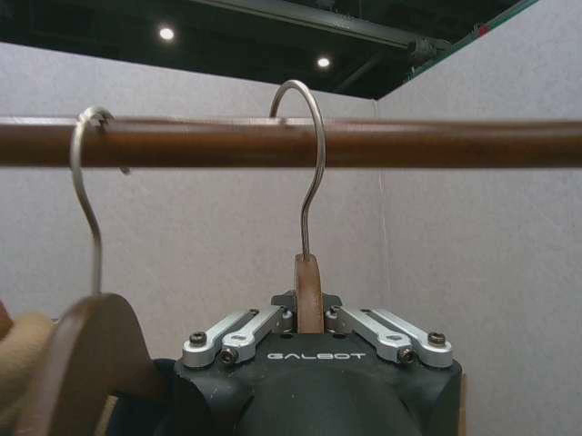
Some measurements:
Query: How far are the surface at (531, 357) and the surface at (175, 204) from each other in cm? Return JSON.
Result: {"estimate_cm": 95.9}
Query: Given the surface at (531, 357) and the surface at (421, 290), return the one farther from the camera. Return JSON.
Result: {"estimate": "surface at (421, 290)"}
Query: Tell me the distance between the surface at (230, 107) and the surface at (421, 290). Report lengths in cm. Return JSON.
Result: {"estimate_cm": 80.6}
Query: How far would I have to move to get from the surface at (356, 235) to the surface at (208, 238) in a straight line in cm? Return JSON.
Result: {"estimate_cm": 49.0}
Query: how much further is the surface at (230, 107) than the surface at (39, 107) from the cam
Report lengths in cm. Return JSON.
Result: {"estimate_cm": 18.7}
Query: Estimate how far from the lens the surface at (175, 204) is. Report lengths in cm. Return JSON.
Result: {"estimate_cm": 100.5}
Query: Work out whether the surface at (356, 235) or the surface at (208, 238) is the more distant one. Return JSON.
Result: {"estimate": "surface at (356, 235)"}
